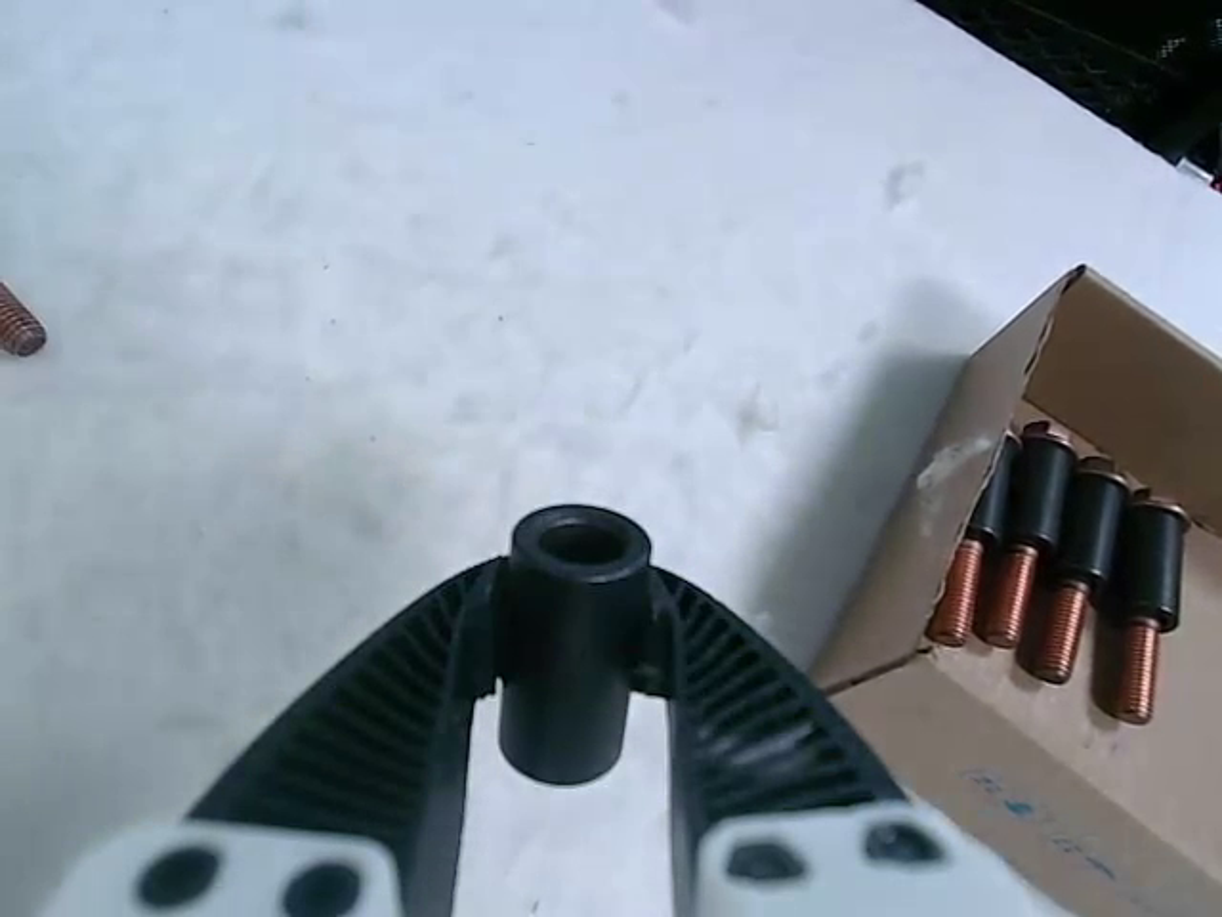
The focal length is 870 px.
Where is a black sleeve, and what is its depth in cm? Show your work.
Location: (569, 660)
Edges: (577, 504), (589, 781)
Size in the image = √((589 − 577)² + (781 − 504)²) = 277 px
Real size ≈ 4.2 cm
Distance = focal length × real size / size in the image = 870 × 4.2 / 277 = 13.2 cm
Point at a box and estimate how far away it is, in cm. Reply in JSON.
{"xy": [993, 409], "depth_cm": 23.1}
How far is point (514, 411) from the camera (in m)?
0.237
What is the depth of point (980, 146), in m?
0.350
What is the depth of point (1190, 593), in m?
0.271
